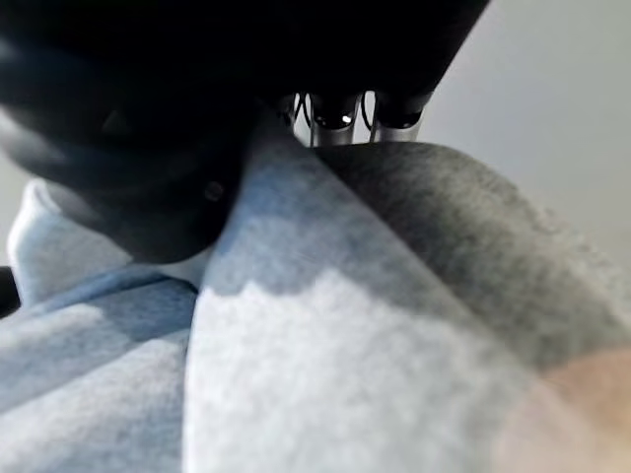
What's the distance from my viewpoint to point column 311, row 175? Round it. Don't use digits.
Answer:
Three inches.
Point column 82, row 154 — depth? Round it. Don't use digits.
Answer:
Two inches.
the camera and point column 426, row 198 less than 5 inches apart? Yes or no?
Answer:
Yes.
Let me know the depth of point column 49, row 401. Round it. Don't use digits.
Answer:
Three inches.
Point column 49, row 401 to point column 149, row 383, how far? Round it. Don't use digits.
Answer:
One inch.
